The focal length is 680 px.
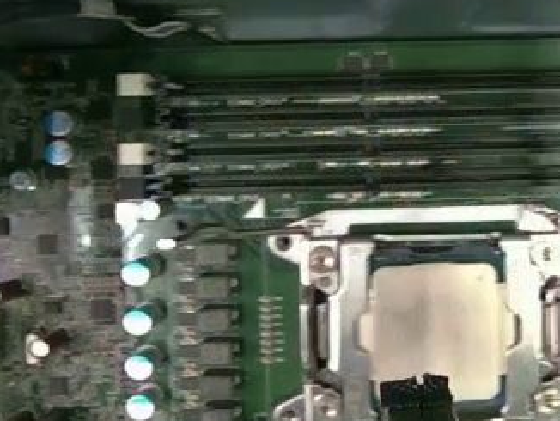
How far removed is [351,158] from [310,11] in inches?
2.01

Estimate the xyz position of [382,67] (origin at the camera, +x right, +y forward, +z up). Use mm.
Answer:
(32, 209, 45)

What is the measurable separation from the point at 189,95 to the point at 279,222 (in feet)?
0.159

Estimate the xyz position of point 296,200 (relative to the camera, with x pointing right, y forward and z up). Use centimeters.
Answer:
(0.6, 21.8, 0.4)

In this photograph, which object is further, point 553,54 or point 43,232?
point 43,232

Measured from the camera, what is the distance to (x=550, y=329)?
0.208 metres

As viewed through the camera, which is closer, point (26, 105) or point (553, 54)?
point (553, 54)

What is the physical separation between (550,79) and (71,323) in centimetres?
17.0

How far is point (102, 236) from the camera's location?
22.7 cm

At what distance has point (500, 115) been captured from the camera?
20.6 centimetres

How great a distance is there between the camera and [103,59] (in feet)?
0.724

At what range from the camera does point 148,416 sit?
0.755 ft

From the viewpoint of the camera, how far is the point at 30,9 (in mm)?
164

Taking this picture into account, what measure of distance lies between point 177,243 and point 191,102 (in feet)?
0.146

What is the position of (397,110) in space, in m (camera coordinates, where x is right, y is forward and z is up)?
(0.037, 0.210, 0.031)

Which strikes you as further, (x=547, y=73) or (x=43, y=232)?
(x=43, y=232)

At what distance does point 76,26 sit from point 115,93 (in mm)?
32

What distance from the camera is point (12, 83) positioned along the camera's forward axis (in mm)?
225

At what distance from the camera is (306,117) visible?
8.41 inches

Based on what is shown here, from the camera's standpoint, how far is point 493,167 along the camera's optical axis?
8.18 inches
